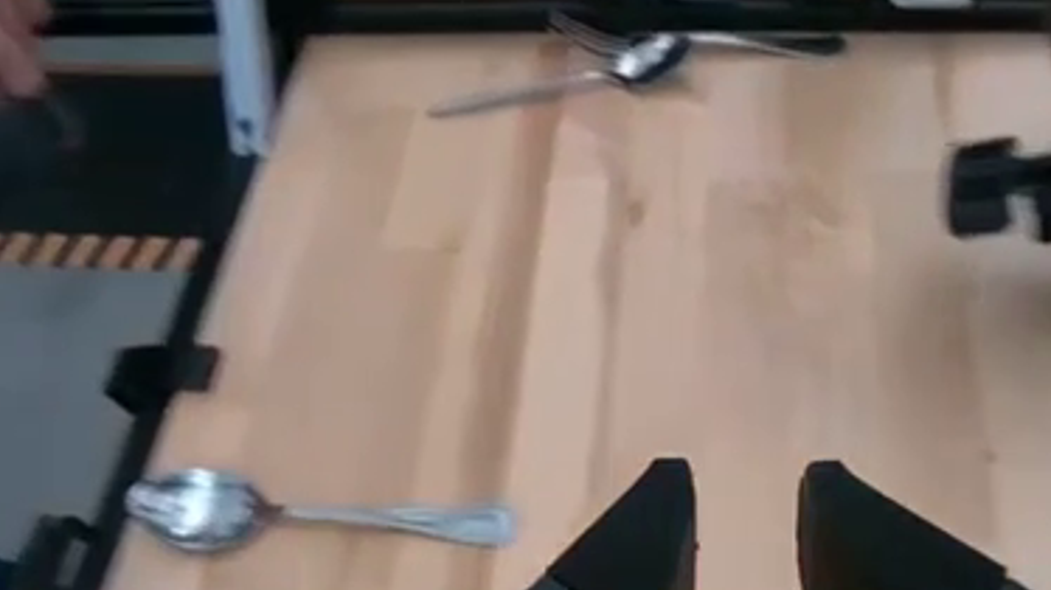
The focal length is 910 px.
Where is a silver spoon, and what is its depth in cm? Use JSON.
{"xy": [203, 509], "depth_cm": 42.8}
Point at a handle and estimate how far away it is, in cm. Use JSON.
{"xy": [479, 526], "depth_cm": 43.2}
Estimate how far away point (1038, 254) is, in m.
0.499
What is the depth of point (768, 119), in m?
0.563
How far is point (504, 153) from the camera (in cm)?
55.9
